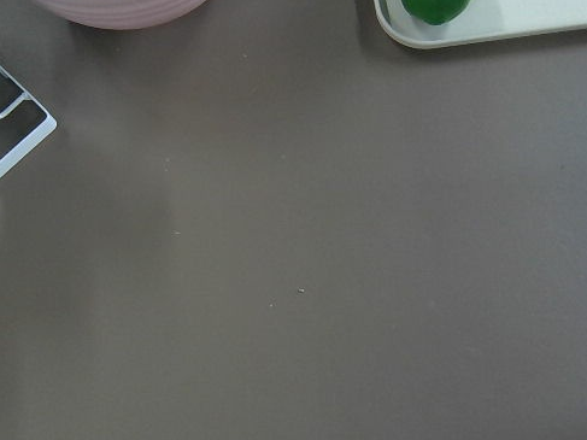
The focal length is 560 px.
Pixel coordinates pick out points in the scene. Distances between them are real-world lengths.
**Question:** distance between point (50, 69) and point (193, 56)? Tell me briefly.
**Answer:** Best guess: 0.103 meters.

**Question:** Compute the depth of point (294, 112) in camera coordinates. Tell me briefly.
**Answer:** Approximately 0.393 meters.

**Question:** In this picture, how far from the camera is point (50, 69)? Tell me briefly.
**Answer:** 0.396 meters from the camera.

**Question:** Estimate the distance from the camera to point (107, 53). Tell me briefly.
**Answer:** Depth: 0.400 meters.

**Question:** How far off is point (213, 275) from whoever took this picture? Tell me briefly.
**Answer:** It's about 0.364 meters away.

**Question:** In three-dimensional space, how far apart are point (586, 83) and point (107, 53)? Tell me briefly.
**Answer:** I'd say 0.341 meters.

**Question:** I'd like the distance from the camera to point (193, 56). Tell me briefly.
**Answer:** 0.402 meters or so.

